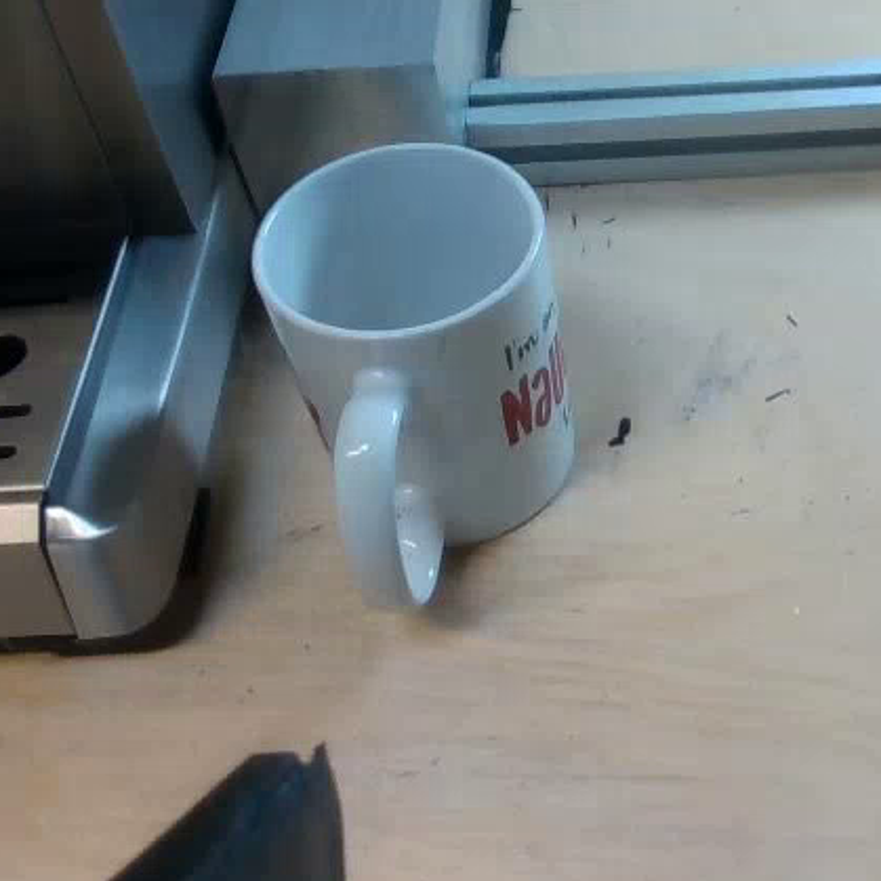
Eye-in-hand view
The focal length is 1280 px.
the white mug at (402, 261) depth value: 40.8cm
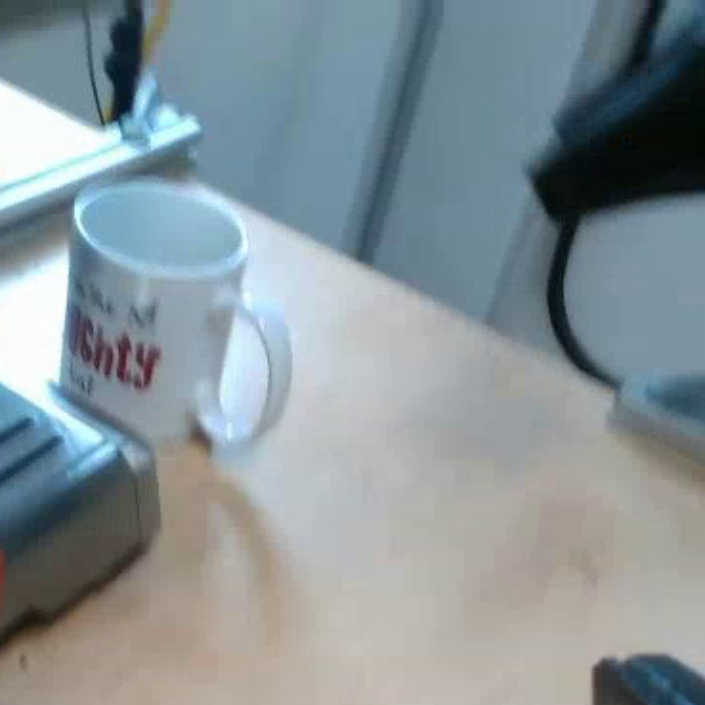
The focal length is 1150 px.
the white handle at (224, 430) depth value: 56.3cm
